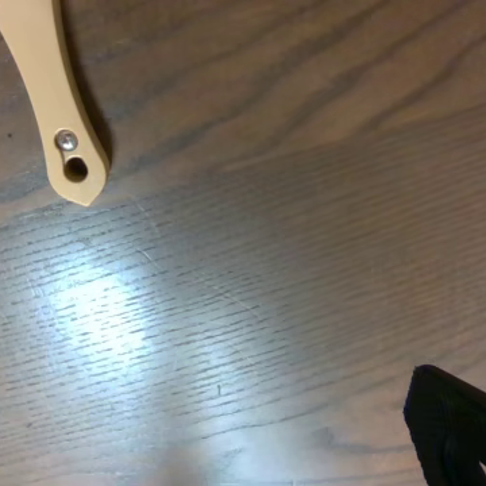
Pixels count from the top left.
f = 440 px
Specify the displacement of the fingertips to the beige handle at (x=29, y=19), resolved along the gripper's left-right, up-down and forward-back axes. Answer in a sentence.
Using the gripper's own axes, the move from the fingertips to the beige handle at (x=29, y=19) is 6.2 centimetres left, 7.9 centimetres up and 10.9 centimetres forward.
